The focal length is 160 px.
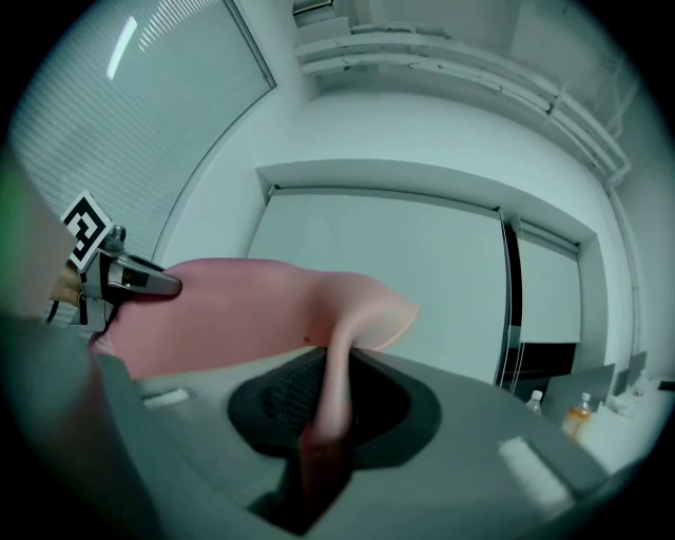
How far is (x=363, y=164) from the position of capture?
25.38 inches

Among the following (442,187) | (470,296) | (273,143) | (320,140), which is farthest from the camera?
(273,143)

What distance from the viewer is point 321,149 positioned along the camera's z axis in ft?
2.334

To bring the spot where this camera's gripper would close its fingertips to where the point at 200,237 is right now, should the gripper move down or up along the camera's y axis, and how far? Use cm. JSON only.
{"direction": "up", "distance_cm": 19.0}

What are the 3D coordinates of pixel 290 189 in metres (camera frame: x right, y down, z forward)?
(-0.274, -0.472, 0.869)

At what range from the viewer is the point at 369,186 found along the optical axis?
76.3cm

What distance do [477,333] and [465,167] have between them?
2.338 ft

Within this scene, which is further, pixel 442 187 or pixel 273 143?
pixel 273 143

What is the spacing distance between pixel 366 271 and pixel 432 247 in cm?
30.7

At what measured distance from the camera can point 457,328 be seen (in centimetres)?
51.3

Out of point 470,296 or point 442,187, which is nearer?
point 470,296

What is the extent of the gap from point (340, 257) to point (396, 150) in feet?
1.872

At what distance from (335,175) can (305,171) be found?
0.168 m

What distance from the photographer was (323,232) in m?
0.740

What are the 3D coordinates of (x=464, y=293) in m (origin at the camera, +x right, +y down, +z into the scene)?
(0.519, 0.102, 0.540)

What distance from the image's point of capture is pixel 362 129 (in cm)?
71.2

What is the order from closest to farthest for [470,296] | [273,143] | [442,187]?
[470,296]
[442,187]
[273,143]

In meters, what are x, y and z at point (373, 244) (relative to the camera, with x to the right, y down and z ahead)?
(0.161, -0.106, 0.672)

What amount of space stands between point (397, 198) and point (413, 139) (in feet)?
1.086

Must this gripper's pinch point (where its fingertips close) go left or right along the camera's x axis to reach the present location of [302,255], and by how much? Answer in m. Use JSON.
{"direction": "left", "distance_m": 0.154}

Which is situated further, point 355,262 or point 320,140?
point 320,140

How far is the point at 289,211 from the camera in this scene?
2.694ft

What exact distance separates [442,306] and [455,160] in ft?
2.126

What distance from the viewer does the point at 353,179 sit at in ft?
2.454

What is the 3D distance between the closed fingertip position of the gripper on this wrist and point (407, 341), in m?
0.563

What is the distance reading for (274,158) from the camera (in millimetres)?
771

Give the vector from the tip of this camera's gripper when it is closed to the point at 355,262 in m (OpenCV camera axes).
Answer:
(0.089, -0.081, 0.562)
